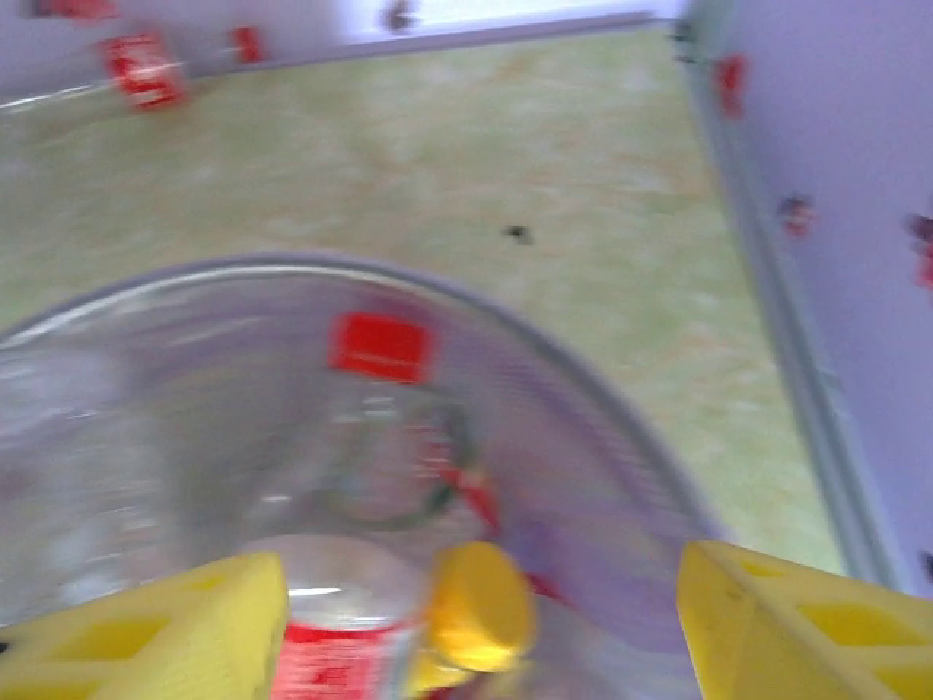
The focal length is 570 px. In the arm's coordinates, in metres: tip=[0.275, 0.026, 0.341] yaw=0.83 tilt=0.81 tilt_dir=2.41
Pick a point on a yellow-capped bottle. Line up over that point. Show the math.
Yellow-capped bottle: pixel (481, 627)
Going straight down, the gripper lands at: (488, 575)
Offset right in the picture ≈ -0.003 m
Offset up in the picture ≈ -0.016 m
Picture right, in the arm's axes = (cos(yaw), sin(yaw)) = (cos(0.83), sin(0.83)) = (0.675, 0.738)
Picture up, in the arm's axes = (-sin(yaw), cos(yaw)) = (-0.738, 0.675)
Move = offset right × picture right + offset up × picture up = -0.003 × (0.675, 0.738) + (-0.016) × (-0.738, 0.675) = (0.010, -0.013) m
Goal = tip + move = (0.275, 0.026) + (0.010, -0.013) = (0.285, 0.013) m
Length of the move = √(0.010² + (-0.013)²) = 0.016 m
Already lined up (within 0.02 m)? 0.016 < 0.02, so yes
